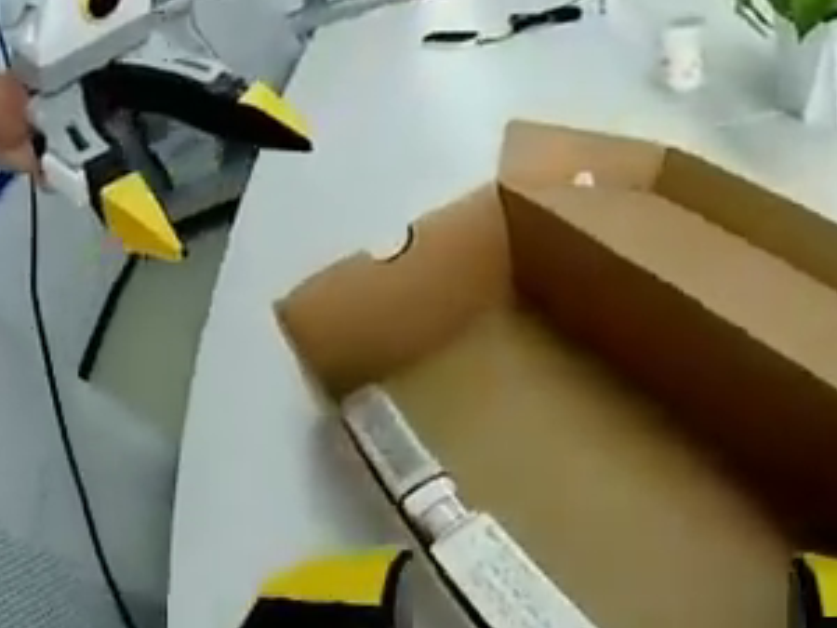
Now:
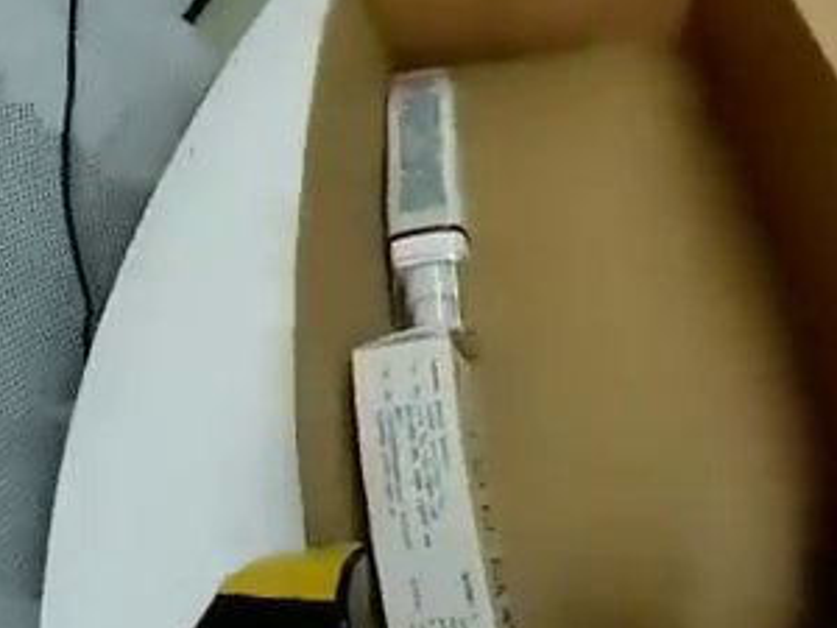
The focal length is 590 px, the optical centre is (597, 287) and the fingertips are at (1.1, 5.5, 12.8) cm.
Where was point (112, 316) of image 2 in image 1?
[174, 625]
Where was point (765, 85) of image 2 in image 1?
[590, 292]
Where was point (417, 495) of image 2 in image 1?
[521, 603]
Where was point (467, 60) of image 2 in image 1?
[384, 372]
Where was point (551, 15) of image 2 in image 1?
[429, 316]
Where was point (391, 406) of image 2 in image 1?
[473, 562]
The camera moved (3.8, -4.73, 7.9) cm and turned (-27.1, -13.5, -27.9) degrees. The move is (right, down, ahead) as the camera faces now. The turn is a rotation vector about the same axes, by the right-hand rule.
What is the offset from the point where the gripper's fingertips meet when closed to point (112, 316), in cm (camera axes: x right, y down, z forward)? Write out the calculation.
Match in image 1: (174, 625)
Lens distortion: too large to triangulate
Depth by eye ≈ 21.5 cm
Right of the camera ≈ -23.6 cm
Down from the camera ≈ 1.4 cm
From the fingertips = (right, down, depth) − fingertips = (-23.6, 1.4, 21.5) − (1.1, 5.5, 12.8) = (-24.7, -4.1, 8.7) cm
If I closed now, would that point be between the fingertips? no
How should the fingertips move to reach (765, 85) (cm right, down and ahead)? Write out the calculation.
Match in image 1: (590, 292)
Lens distortion: too large to triangulate
Depth by eye ≈ 20.4 cm
Right of the camera ≈ 6.3 cm
Down from the camera ≈ -7.5 cm
From the fingertips = (right, down, depth) − fingertips = (6.3, -7.5, 20.4) − (1.1, 5.5, 12.8) = (5.2, -13.0, 7.6) cm
If I closed now, would that point be between the fingertips? no
